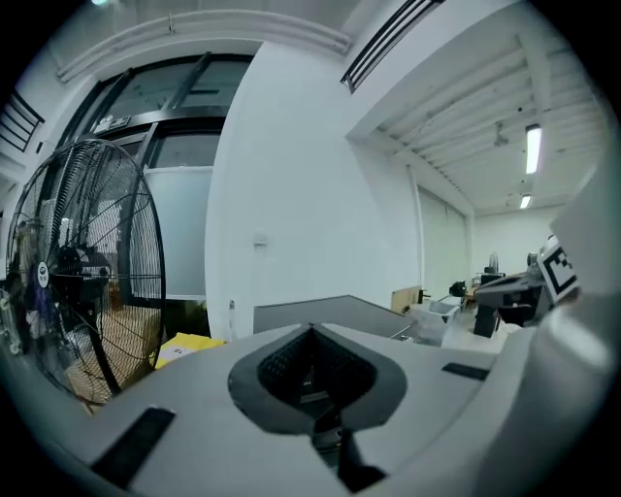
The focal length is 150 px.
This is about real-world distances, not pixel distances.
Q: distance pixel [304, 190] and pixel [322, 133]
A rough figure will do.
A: 71 centimeters.
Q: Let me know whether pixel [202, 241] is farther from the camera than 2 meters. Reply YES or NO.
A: NO.
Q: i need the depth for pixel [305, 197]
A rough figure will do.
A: 114 centimeters.
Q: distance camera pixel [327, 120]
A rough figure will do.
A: 126 centimeters.
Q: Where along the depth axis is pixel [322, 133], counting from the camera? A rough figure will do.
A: 123 centimeters.
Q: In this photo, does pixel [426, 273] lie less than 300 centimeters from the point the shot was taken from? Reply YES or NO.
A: YES.
